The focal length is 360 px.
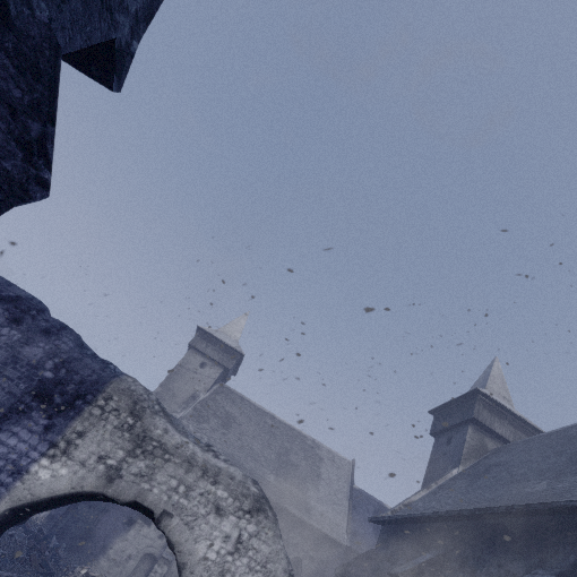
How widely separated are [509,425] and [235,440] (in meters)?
16.6

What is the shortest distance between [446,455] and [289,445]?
12.0m

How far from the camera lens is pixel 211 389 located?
27.6 meters

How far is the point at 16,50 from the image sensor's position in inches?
164

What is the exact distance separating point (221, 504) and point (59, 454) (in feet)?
7.44

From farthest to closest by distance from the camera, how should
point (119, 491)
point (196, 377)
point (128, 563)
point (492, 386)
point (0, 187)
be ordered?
1. point (196, 377)
2. point (492, 386)
3. point (128, 563)
4. point (119, 491)
5. point (0, 187)

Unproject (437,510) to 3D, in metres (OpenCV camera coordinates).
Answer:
(5.11, 7.64, 11.55)

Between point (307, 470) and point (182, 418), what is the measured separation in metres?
9.38

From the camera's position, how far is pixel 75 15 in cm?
467

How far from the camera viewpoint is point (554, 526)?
754 cm

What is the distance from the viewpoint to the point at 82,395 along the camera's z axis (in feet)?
17.7

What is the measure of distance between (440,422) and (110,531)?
18.9 meters

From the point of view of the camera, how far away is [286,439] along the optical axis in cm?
2657

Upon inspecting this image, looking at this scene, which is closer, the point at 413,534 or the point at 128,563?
the point at 413,534

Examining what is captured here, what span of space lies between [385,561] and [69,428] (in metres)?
13.3

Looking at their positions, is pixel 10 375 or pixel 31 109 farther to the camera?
pixel 10 375

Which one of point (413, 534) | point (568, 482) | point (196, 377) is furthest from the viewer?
point (196, 377)

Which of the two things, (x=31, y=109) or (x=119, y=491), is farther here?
(x=119, y=491)

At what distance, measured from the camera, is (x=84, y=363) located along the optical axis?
5.70 meters

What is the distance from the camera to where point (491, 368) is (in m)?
21.8

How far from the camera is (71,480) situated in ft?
15.5

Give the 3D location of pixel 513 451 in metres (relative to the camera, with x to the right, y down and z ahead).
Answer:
(9.78, 7.14, 14.66)

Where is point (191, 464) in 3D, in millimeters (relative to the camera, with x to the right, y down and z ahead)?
(-1358, 2523, 5056)
